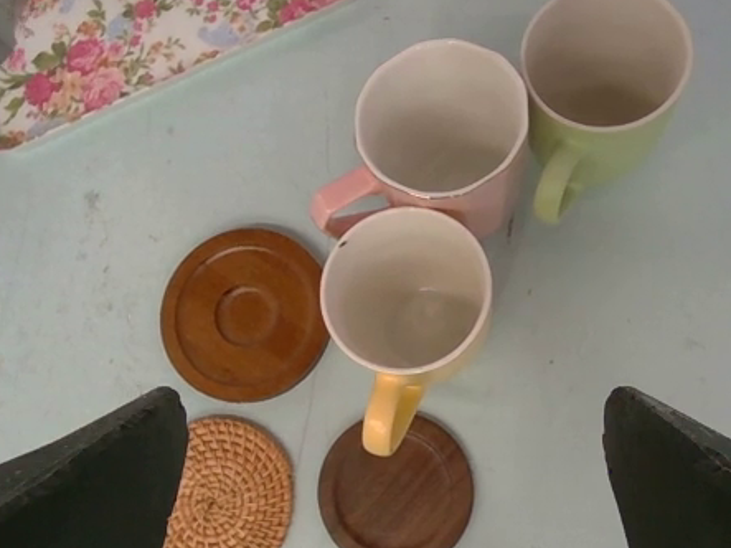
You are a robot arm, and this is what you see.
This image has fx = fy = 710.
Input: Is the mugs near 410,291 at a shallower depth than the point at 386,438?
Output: No.
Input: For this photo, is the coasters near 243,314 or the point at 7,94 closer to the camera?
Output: The coasters near 243,314.
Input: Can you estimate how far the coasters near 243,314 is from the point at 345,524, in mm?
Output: About 142 mm.
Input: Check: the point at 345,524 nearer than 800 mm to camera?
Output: Yes.
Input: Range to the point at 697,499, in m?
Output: About 0.098 m.
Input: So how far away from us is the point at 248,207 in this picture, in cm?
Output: About 47.2 cm.
